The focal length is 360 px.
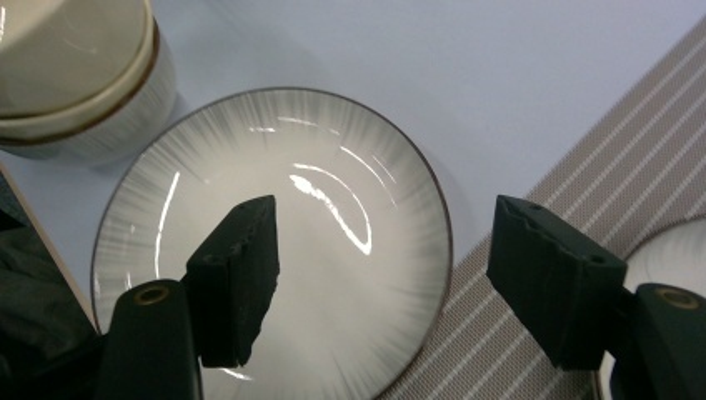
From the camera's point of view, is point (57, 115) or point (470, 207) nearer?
point (57, 115)

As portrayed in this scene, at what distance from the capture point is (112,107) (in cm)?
18.4

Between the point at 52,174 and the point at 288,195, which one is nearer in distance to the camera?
the point at 288,195

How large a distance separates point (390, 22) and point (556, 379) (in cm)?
26.6

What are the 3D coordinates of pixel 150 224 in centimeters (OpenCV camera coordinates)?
(-11.3, 1.4, 20.3)

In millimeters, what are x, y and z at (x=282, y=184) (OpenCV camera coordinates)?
(-43, -9, 222)

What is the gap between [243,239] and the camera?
0.255 ft

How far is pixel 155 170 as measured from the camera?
8.08 inches

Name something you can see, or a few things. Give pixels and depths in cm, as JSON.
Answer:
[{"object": "bowls", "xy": [75, 67], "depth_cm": 16.0}, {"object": "plate", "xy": [333, 207], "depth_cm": 21.5}]

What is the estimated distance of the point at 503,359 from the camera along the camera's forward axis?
0.635 feet

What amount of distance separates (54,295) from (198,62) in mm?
217

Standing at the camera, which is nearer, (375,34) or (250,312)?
(250,312)

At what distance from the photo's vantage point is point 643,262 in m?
0.196

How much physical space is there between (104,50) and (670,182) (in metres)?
0.329

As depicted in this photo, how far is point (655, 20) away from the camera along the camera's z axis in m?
0.280

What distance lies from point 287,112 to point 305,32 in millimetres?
102

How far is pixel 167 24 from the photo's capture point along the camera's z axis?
0.966ft

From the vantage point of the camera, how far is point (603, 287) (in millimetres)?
68
